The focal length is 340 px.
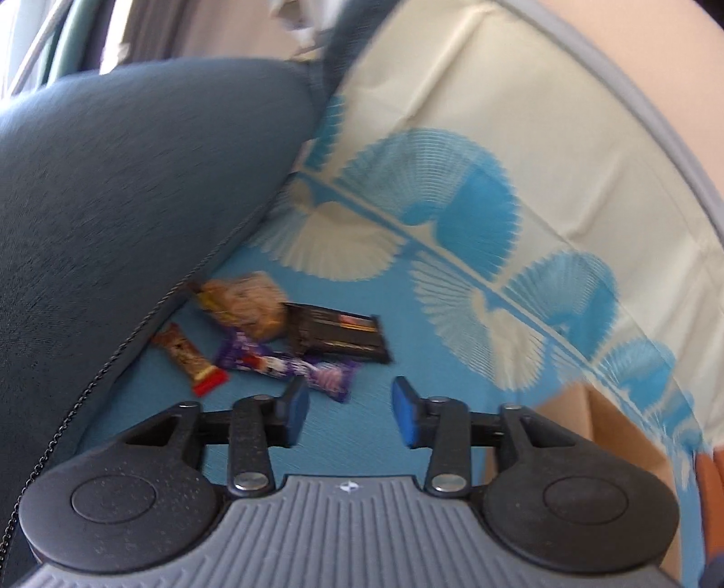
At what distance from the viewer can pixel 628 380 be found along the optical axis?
534 mm

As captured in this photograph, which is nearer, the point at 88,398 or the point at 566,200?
the point at 88,398

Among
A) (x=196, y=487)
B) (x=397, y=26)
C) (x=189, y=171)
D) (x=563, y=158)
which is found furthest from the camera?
(x=563, y=158)

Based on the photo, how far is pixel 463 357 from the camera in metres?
0.41

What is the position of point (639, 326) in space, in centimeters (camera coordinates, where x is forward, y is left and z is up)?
(48.4, -56.9, -4.6)

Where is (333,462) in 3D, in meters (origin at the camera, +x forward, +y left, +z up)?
(0.250, 0.015, -0.128)

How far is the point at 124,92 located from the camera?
0.506 feet

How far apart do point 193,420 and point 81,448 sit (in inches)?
7.17

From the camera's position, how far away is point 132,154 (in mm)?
149

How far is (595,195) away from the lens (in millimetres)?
403

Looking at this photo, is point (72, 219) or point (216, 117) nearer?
point (72, 219)

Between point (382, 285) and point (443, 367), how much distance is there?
0.420ft

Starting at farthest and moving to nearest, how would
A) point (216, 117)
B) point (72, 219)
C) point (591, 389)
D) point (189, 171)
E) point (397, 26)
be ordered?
point (397, 26)
point (591, 389)
point (216, 117)
point (189, 171)
point (72, 219)

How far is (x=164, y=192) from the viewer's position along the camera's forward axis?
6.87 inches

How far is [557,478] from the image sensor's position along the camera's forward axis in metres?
0.05

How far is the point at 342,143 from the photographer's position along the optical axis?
411mm

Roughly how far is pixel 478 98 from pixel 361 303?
1.063ft

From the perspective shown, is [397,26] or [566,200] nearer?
[397,26]

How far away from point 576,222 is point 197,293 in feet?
1.71

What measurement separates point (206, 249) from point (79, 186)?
15.4 centimetres

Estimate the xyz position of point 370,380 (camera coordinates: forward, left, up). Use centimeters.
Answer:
(32.3, -1.8, -7.5)

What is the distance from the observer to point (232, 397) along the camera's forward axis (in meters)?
0.25

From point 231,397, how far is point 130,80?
263mm
